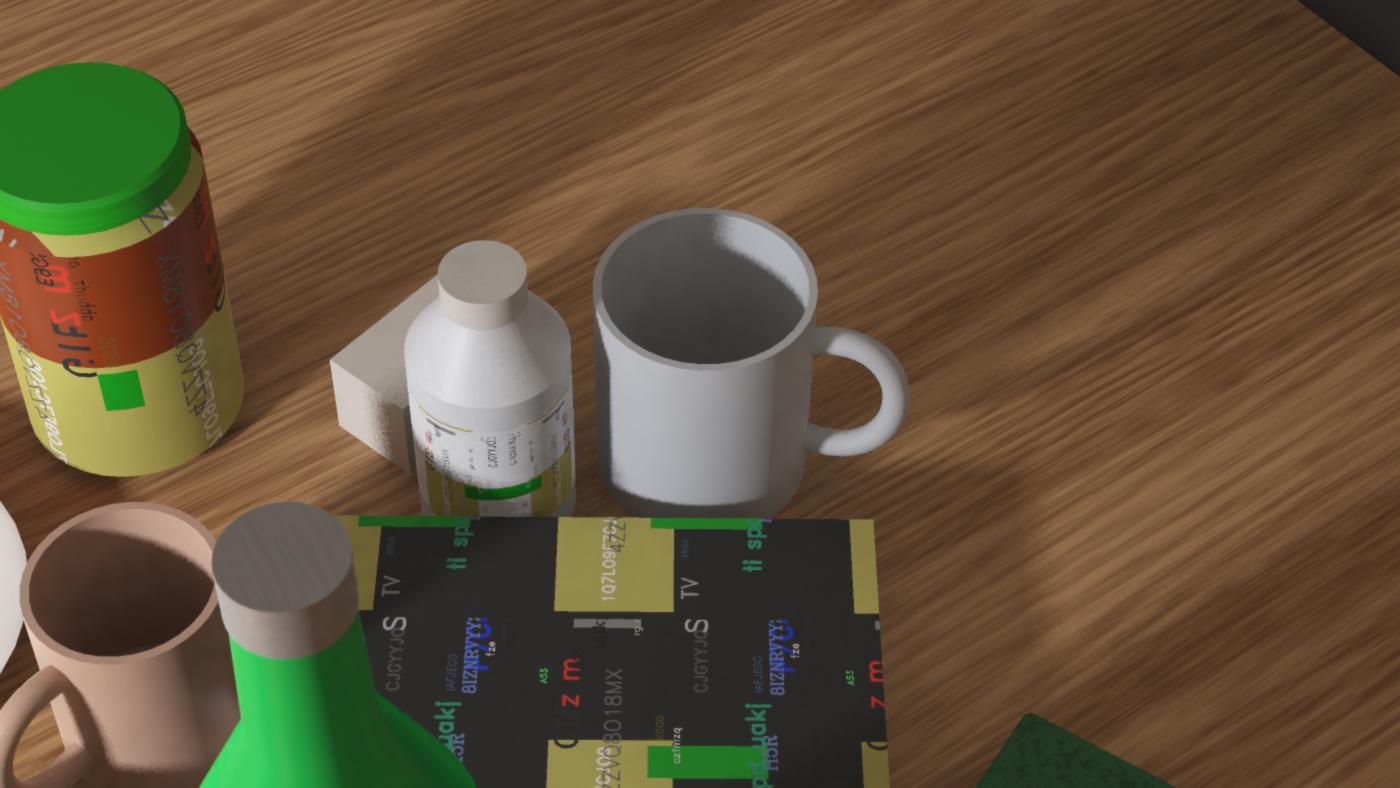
[request] The jar at column 113, row 272 — depth? Answer in a sentence.
[reply] The camera is 84.8 cm from the jar at column 113, row 272.
[request] Work out how far the surface at column 1273, row 192 is from the camera's viewpoint. Answer in a sentence.
[reply] The surface at column 1273, row 192 sits about 104.5 cm away.
[request] distance camera the mug at column 123, row 609
Tell me briefly.
[reply] Estimated at 86.0 cm.
[request] Estimate the distance from the camera to the bottle at column 491, row 392. Tell me briefly.
[reply] Around 84.6 cm.
[request] The surface at column 87, row 605 is how far from the camera? Tell me briefly.
[reply] Roughly 84.7 cm.
